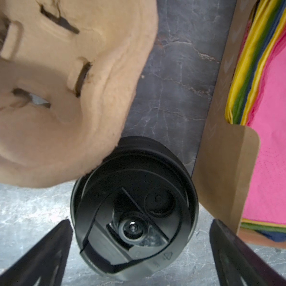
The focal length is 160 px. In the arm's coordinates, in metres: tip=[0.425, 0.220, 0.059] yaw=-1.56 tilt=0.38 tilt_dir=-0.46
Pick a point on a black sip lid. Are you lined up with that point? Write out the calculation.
Black sip lid: at (133, 198)
Where the gripper would land: (137, 225)
Error right in the image ≈ -0.002 m
Error up in the image ≈ 0.016 m
Image right, in the arm's axes = (cos(yaw), sin(yaw)) = (cos(-1.56), sin(-1.56)) = (0.011, -1.000)
Image up, in the arm's axes = (-sin(yaw), cos(yaw)) = (1.000, 0.011)
Move = error right × image right + error up × image up = -0.002 × (0.011, -1.000) + 0.016 × (1.000, 0.011) = (0.016, 0.002) m
Goal = tip + move = (0.425, 0.220) + (0.016, 0.002) = (0.441, 0.222) m
Length of the move = √(0.016² + 0.002²) = 0.016 m
Lined up (within 0.02 m)? 0.016 < 0.02, so yes
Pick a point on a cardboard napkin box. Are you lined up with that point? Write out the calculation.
Cardboard napkin box: at (223, 160)
Where the gripper would land: (137, 225)
Error right in the image ≈ 0.060 m
Error up in the image ≈ 0.033 m
Image right, in the arm's axes = (cos(yaw), sin(yaw)) = (cos(-1.56), sin(-1.56)) = (0.011, -1.000)
Image up, in the arm's axes = (-sin(yaw), cos(yaw)) = (1.000, 0.011)
Move = error right × image right + error up × image up = 0.060 × (0.011, -1.000) + 0.033 × (1.000, 0.011) = (0.034, -0.060) m
Goal = tip + move = (0.425, 0.220) + (0.034, -0.060) = (0.459, 0.160) m
Length of the move = √(0.034² + (-0.060)²) = 0.069 m
Lined up (within 0.02 m)? 0.069 ≥ 0.02, so no
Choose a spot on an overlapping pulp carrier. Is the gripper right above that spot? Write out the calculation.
Overlapping pulp carrier: at (20, 99)
Where the gripper would land: (137, 225)
Error right in the image ≈ -0.066 m
Error up in the image ≈ 0.072 m
Image right, in the arm's axes = (cos(yaw), sin(yaw)) = (cos(-1.56), sin(-1.56)) = (0.011, -1.000)
Image up, in the arm's axes = (-sin(yaw), cos(yaw)) = (1.000, 0.011)
Move = error right × image right + error up × image up = -0.066 × (0.011, -1.000) + 0.072 × (1.000, 0.011) = (0.071, 0.067) m
Goal = tip + move = (0.425, 0.220) + (0.071, 0.067) = (0.496, 0.287) m
Length of the move = √(0.071² + 0.067²) = 0.098 m
Lined up (within 0.02 m)? 0.098 ≥ 0.02, so no
